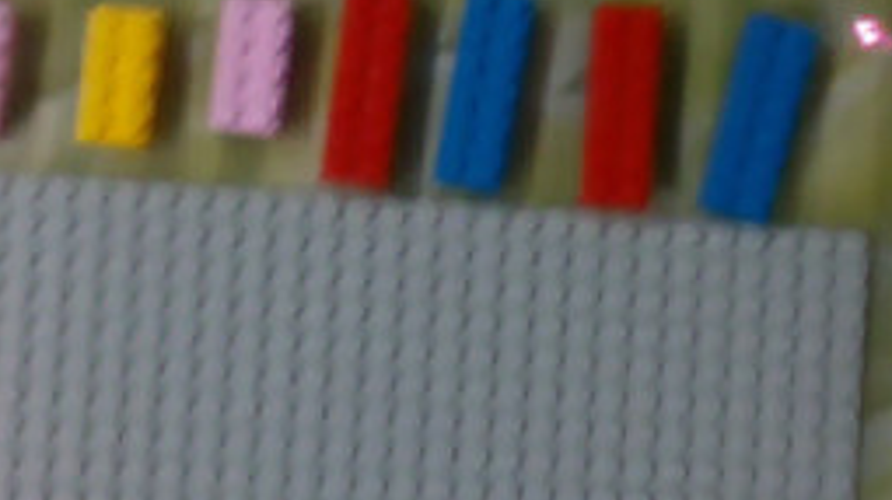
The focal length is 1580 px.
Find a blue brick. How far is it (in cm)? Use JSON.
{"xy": [498, 8], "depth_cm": 37.3}
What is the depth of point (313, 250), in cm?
37.8
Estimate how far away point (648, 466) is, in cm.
37.6
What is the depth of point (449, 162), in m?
0.372
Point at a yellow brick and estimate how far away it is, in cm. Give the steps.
Position in the image: (124, 40)
Endpoints: (113, 146), (128, 7)
Apparent size = √((128 - 113)² + (146 - 7)²) = 140 px
True size ≈ 3.3 cm
Depth = focal length · true size / apparent size = 1580 · 3.3 / 140 = 37.2 cm
